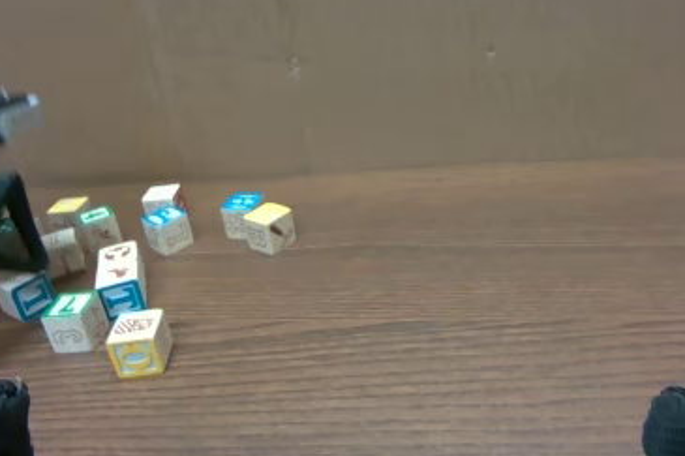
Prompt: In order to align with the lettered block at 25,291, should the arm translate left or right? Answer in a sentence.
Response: The lettered block at 25,291 is positioned to the gripper's left.

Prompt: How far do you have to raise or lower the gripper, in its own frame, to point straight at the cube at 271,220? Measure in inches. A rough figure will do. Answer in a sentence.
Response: The up/down offset of the cube at 271,220 from the tool axis, in the tool frame, is 6 in down.

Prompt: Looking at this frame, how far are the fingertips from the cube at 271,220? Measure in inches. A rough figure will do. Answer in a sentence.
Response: The Euclidean distance from the gripper fingertips to the cube at 271,220 is 16 in.

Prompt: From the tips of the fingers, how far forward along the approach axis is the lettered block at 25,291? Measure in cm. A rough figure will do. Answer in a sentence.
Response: The fingertips would draw level with the lettered block at 25,291 after a forward move of 31 cm.

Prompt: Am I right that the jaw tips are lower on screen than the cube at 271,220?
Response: Yes.

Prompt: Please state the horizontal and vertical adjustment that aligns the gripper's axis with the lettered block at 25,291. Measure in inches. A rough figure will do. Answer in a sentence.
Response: In the end effector's frame, pointing the fingers straight at the lettered block at 25,291 calls for a shift of 10 in left and 7 in down.

